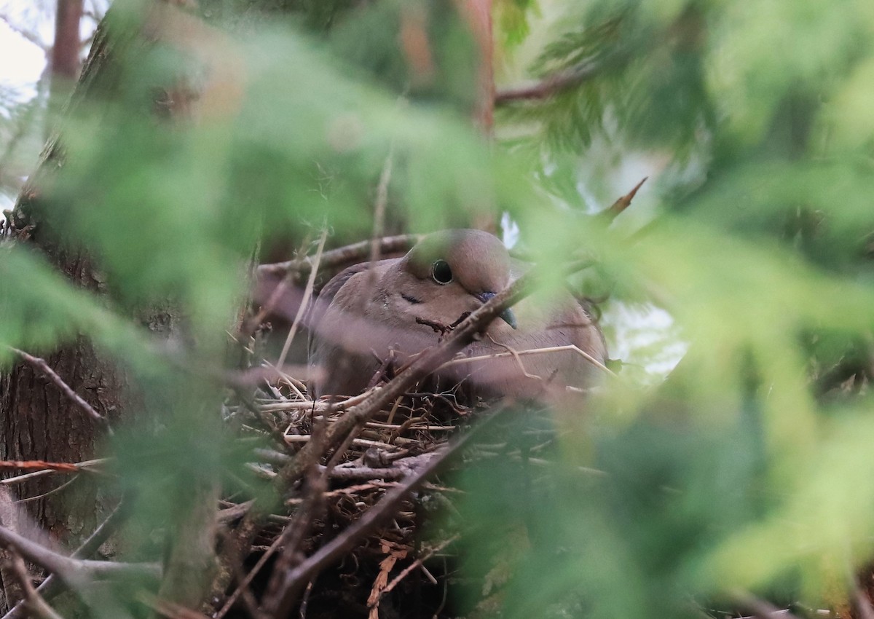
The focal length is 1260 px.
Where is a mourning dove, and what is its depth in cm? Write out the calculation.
Location: (432, 309)
Opposite edges: (315, 312), (600, 335)
Size in pixels = √((600 − 315)² + (335 − 312)²) = 286 px
Real size ≈ 10.4 cm
Depth = focal length × real size / size in pixels = 1260 × 10.4 / 286 = 45.8 cm
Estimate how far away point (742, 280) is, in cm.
26.8
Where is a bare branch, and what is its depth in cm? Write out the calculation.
Location: (341, 255)
Opposite edges: (258, 273), (420, 238)
Size in pixels = √((420 − 258)² + (273 − 238)²) = 166 px
Real size ≈ 6.2 cm
Depth = focal length × real size / size in pixels = 1260 × 6.2 / 166 = 47.1 cm
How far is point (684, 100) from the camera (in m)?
0.318
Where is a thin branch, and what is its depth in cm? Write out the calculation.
Location: (530, 352)
Opposite edges: (440, 366), (615, 373)
Size in pixels = √((615 − 440)² + (373 − 366)²) = 175 px
Real size ≈ 5.1 cm
Depth = focal length × real size / size in pixels = 1260 × 5.1 / 175 = 36.7 cm
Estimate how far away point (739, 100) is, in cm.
31.0
